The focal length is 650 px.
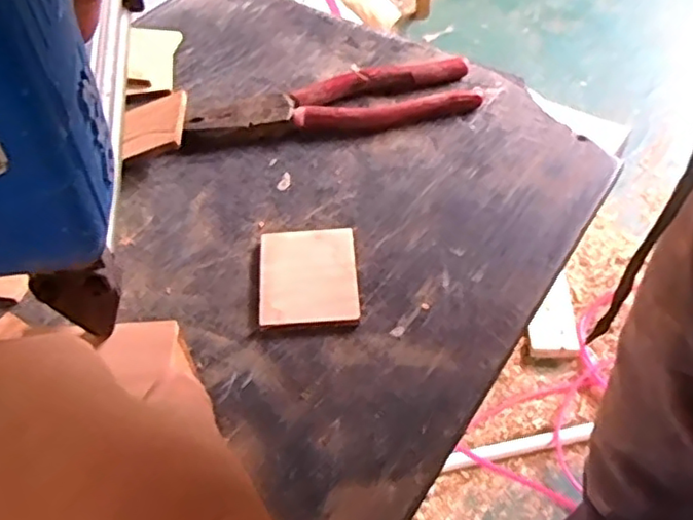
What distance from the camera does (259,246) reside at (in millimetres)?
361

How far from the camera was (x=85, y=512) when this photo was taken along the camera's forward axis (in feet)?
0.434

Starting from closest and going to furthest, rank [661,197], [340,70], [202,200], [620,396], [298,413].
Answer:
1. [298,413]
2. [202,200]
3. [340,70]
4. [620,396]
5. [661,197]

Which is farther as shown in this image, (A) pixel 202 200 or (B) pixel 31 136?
(A) pixel 202 200

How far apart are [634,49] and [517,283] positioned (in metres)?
1.867

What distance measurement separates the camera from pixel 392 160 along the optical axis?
40.4 centimetres

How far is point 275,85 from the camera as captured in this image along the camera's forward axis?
46.1 centimetres

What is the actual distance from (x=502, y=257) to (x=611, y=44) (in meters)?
1.850

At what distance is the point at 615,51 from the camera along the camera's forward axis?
1.906m

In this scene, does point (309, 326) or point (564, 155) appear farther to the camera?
point (564, 155)

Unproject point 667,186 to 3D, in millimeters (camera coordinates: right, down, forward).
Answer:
(785, -180, 1591)

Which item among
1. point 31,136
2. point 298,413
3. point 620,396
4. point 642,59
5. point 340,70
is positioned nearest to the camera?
point 31,136

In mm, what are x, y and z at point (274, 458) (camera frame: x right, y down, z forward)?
(-32, 87, 284)

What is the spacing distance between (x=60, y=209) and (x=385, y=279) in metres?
0.204

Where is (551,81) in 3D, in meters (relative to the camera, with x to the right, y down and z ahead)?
(0.571, -0.497, 1.815)

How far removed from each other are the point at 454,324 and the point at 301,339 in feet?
0.251

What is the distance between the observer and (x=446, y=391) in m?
0.301

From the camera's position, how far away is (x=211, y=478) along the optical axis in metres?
0.140

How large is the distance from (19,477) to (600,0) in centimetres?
231.2

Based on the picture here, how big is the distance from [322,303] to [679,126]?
5.452 ft

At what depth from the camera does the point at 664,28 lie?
2029mm

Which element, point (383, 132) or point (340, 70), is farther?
point (340, 70)

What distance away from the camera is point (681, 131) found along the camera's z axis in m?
1.676
